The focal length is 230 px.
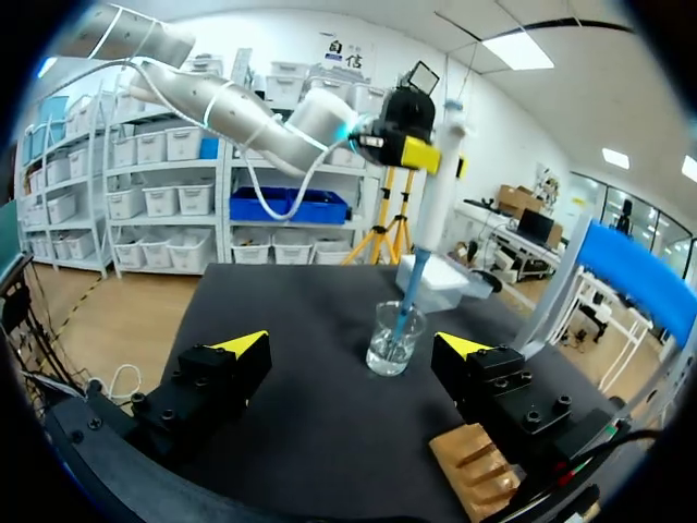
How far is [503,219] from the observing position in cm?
176.7

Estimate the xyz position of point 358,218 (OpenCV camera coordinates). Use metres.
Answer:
(0.046, -0.300, 1.871)

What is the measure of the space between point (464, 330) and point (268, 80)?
5.899 feet

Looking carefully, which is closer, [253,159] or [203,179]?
[253,159]

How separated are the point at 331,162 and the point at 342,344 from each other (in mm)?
1472

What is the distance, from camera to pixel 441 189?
7.44 inches

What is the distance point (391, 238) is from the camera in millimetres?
2408

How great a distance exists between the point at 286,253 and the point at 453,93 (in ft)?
8.294

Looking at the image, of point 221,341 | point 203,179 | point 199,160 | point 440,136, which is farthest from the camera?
point 203,179

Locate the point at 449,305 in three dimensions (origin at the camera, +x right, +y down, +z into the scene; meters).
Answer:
(0.197, 0.104, 0.436)

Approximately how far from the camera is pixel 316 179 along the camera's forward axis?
204.3 cm

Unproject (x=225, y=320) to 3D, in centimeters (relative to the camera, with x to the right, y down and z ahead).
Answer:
(-20.2, 10.4, 31.4)

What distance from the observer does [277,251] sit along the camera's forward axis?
1.692 m

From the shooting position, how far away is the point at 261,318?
0.339m

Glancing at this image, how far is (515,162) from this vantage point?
267.9 centimetres

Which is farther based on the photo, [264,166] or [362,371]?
[264,166]

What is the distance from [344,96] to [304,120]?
135.0 centimetres

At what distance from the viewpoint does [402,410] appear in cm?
22.5

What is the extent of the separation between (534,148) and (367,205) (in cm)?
327.9

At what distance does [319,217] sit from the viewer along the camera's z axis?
1.602m

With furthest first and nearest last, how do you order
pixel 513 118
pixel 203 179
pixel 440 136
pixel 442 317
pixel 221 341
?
pixel 513 118
pixel 203 179
pixel 442 317
pixel 221 341
pixel 440 136

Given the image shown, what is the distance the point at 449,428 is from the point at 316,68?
7.847 ft

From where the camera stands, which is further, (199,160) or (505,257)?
(505,257)
